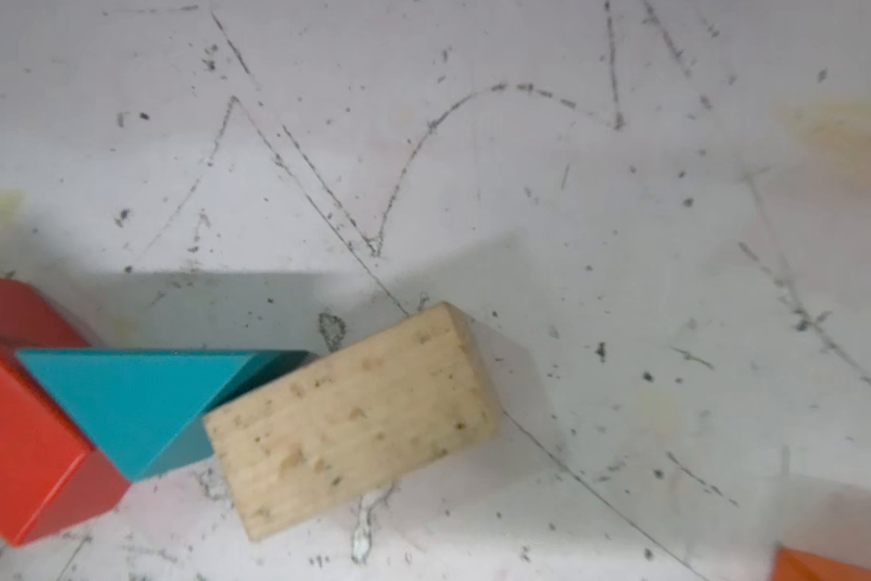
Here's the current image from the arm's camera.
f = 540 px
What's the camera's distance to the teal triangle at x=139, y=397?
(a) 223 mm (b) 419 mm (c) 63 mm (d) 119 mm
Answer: d
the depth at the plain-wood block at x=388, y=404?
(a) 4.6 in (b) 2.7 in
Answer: a
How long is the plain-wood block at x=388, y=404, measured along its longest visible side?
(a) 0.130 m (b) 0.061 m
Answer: b
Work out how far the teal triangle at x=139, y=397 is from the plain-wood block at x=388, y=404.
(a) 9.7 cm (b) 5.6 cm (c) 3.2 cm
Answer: b
